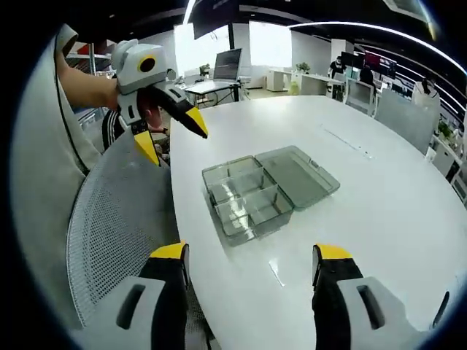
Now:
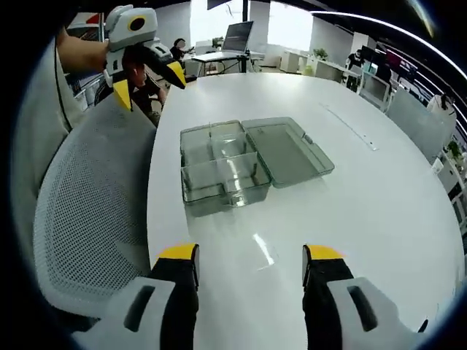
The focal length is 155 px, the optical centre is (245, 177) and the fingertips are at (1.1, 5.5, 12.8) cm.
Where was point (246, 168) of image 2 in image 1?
[268, 198]
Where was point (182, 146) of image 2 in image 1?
[207, 185]
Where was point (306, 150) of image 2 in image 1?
[314, 174]
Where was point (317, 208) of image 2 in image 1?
[332, 223]
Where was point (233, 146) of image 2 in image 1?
[252, 180]
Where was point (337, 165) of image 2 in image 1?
[342, 183]
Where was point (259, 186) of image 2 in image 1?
[283, 214]
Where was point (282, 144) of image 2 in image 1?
[292, 172]
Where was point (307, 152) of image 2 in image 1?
[315, 175]
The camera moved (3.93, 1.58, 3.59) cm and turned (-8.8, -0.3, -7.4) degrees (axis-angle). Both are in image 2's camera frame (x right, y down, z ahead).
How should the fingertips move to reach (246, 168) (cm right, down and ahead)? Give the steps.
Match in image 1: (268, 198)
Lens distortion: small
Corrected for the turn = (268, 198) rotated by (8.8, 0.3, 7.4) degrees = (267, 177)
Shift in x = 267 - 246 = 21 px
Pixels from centre = 267 - 245 = 22 px
Depth = (focal length * move right - pixels from centre * move ahead) / shift = (155 * 3.93 - 22 * 3.59) / 21 = (609.15 - 78.98) / 21 = 530.17 / 21 = 25.2 cm
Right of the camera: about 0.3 cm
Down from the camera: about -1.4 cm
From the fingertips = (right, down, depth) - fingertips = (0.3, -1.4, 25.2) - (1.1, 5.5, 12.8) = (-0.8, -6.9, 12.4) cm
Between the fingers? no
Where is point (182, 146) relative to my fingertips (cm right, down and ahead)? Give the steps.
Match in image 1: (207, 185)
Lens distortion: too large to triangulate
Estimated depth: about 23.4 cm
Right of the camera: about -10.3 cm
Down from the camera: about -5.1 cm
From the fingertips = (right, down, depth) - fingertips = (-10.3, -5.1, 23.4) - (1.1, 5.5, 12.8) = (-11.4, -10.6, 10.6) cm
Between the fingers? no
